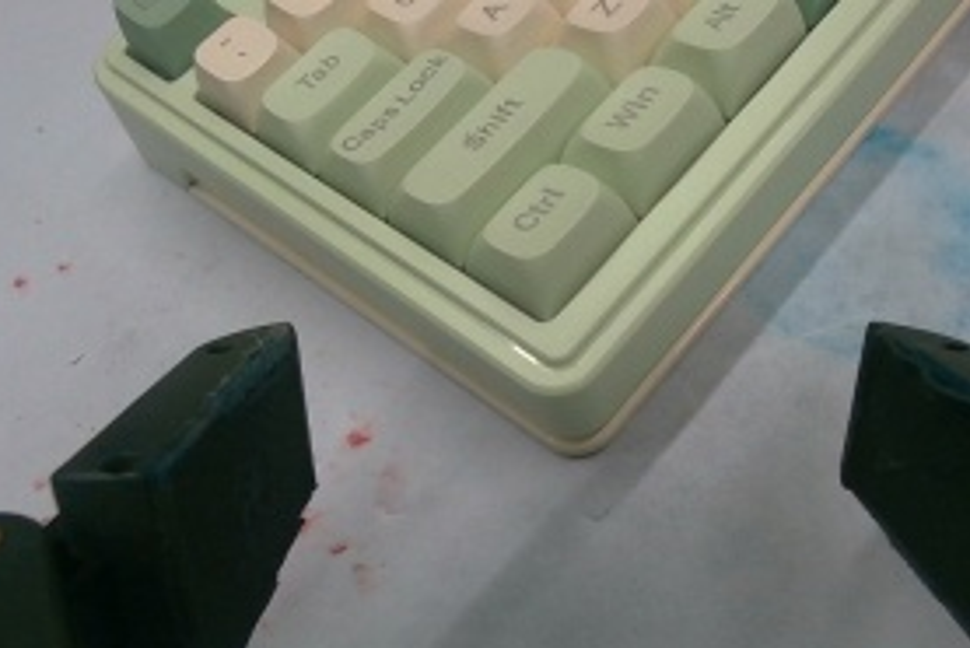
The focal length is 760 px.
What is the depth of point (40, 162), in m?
0.20
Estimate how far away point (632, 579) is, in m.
0.12
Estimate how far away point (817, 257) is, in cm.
13.3
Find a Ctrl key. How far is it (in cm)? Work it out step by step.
Position in the image: (551, 222)
Edges: (502, 290), (596, 181)
Size in pixels = sqrt((596 - 502)**2 + (290 - 181)**2) = 144 px
Real size ~ 2.2 cm
Depth = focal length * real size / size in pixels = 760 * 2.2 / 144 = 11.6 cm
